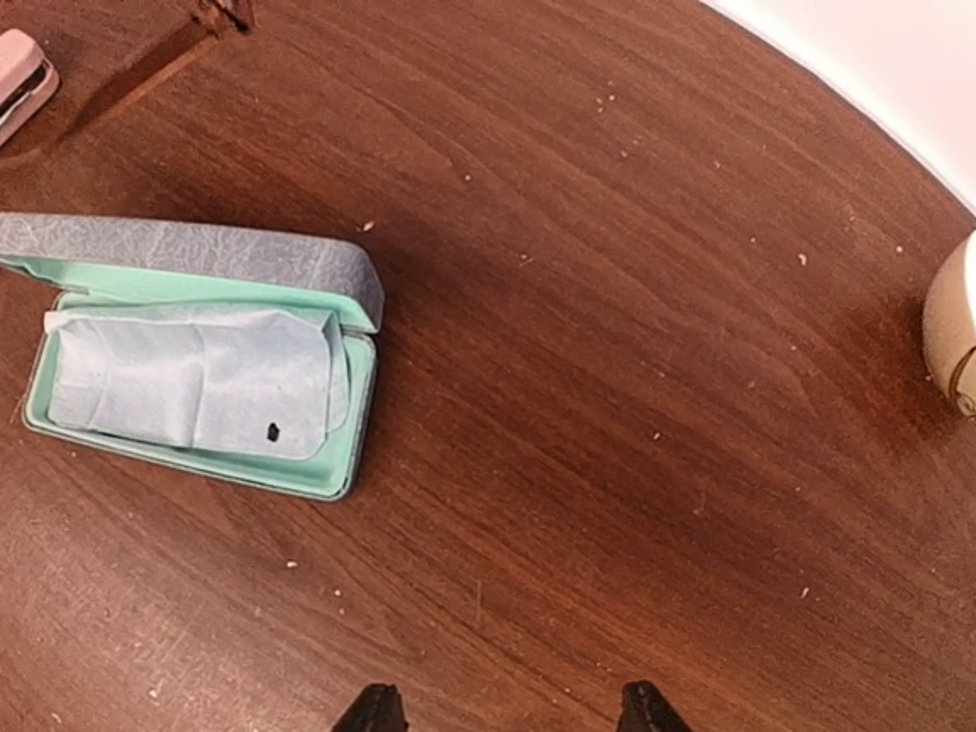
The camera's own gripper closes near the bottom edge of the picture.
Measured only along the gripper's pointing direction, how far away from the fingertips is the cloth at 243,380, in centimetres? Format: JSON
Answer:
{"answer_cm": 14.5}
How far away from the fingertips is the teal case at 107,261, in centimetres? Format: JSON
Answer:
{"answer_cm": 17.1}
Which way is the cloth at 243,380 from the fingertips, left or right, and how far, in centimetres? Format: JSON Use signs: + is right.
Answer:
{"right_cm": -11.0}
